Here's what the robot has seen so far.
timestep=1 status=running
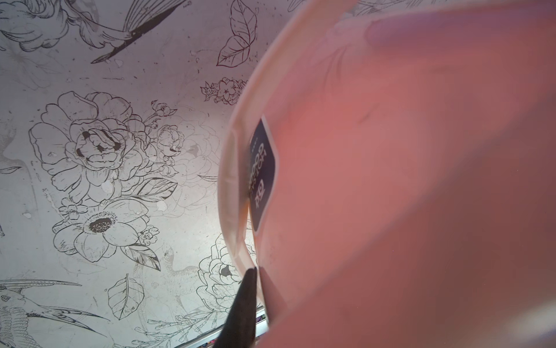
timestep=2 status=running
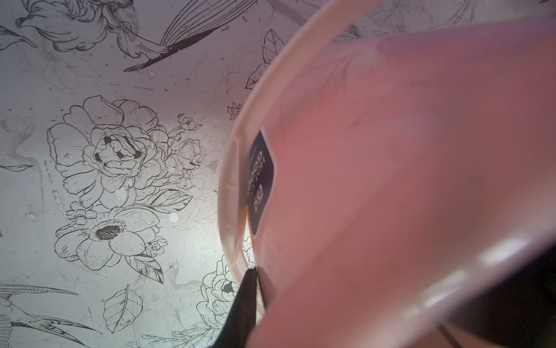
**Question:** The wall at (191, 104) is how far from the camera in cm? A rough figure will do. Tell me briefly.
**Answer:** It's roughly 21 centimeters from the lens.

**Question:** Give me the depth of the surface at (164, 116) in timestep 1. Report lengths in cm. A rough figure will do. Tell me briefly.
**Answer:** Looks like 21 centimeters.

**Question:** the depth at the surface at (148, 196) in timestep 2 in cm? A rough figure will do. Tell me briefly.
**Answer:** Approximately 21 centimeters.

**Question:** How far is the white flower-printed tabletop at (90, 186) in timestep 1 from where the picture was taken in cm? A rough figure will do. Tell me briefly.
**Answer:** I'd say 21 centimeters.

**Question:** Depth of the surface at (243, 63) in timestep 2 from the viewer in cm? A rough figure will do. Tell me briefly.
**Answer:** That's 21 centimeters.

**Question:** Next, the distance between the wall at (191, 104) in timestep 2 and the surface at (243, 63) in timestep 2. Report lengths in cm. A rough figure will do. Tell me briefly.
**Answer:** I'd say 7 centimeters.

